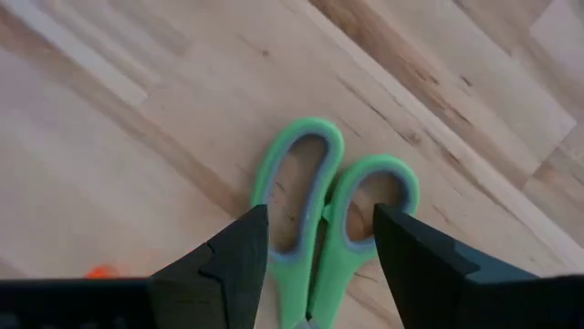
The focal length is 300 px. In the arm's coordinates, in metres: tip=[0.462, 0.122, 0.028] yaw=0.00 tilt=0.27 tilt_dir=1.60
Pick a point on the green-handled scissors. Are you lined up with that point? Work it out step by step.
Green-handled scissors: at (315, 224)
Spot straight below the gripper: (321, 202)
Offset right in the image ≈ -0.003 m
Offset up in the image ≈ -0.010 m
Image right, in the arm's axes = (cos(yaw), sin(yaw)) = (cos(0.00), sin(0.00)) = (1.000, 0.000)
Image up, in the arm's axes = (-sin(yaw), cos(yaw)) = (0.000, 1.000)
Move = offset right * image right + offset up * image up = -0.003 * (1.000, 0.000) + (-0.010) * (0.000, 1.000) = (-0.003, -0.010) m
Target = tip + move = (0.462, 0.122) + (-0.003, -0.010) = (0.459, 0.112) m
Distance to move = sqrt((-0.003)^2 + (-0.010)^2) = 0.010 m
Lined up (within 0.02 m)? 0.010 < 0.02, so yes
